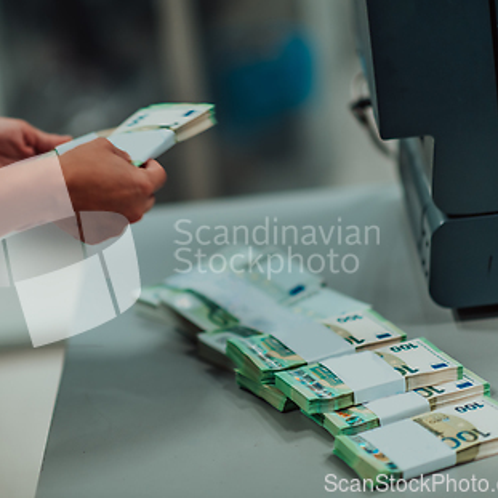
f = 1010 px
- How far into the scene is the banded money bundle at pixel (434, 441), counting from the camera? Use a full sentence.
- In this image, the depth of the banded money bundle at pixel (434, 441) is roughly 69.1 centimeters.
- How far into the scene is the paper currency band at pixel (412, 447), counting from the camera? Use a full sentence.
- In this image, the depth of the paper currency band at pixel (412, 447) is roughly 68.9 centimeters.
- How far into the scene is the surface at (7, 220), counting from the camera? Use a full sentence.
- In this image, the depth of the surface at (7, 220) is roughly 68.2 centimeters.
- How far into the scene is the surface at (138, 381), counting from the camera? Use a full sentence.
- In this image, the depth of the surface at (138, 381) is roughly 86.0 centimeters.
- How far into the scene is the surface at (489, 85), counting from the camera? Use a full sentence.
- In this image, the depth of the surface at (489, 85) is roughly 81.9 centimeters.
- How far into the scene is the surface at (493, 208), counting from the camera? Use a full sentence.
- In this image, the depth of the surface at (493, 208) is roughly 83.8 centimeters.
